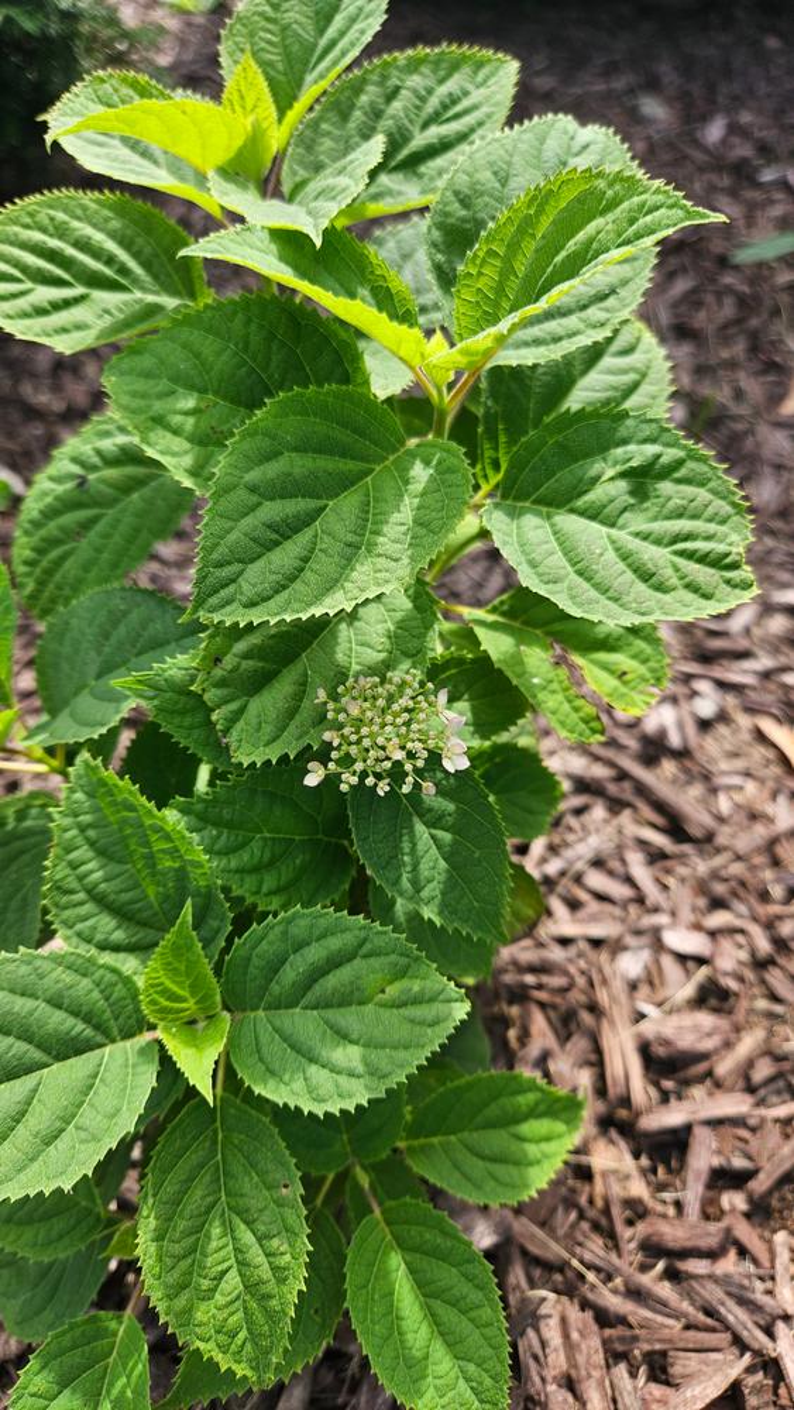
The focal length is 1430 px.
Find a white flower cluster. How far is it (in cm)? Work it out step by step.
Position in the image: (388, 733)
Endpoints: (308, 766), (464, 722)
Size in pixels = √((464 − 308)² + (766 − 722)²) = 162 px
True size ≈ 5.3 cm
Depth = focal length × true size ÷ size in pixels = 1430 × 5.3 ÷ 162 = 46.8 cm
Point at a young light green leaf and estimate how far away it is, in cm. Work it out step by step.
Position in the image: (223, 1235)
Endpoints: (217, 1100), (240, 1374)
Size in pixels = √((240 − 217)² + (1374 − 1100)²) = 275 px
True size ≈ 8.6 cm
Depth = focal length × true size ÷ size in pixels = 1430 × 8.6 ÷ 275 = 44.7 cm
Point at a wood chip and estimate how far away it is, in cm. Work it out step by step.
Position in the image: (697, 1113)
Endpoints: (636, 1123), (755, 1103)
Size in pixels = √((755 − 636)² + (1123 − 1103)²) = 121 px
True size ≈ 5.5 cm
Depth = focal length × true size ÷ size in pixels = 1430 × 5.5 ÷ 121 = 65.0 cm
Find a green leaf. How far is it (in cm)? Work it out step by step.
Position in the image: (560, 267)
Endpoints: (433, 365), (670, 188)
Size in pixels = √((670 − 433)² + (365 − 188)²) = 296 px
True size ≈ 9.0 cm
Depth = focal length × true size ÷ size in pixels = 1430 × 9.0 ÷ 296 = 43.5 cm
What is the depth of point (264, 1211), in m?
0.45
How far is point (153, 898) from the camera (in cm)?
47.6
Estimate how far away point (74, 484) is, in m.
0.56
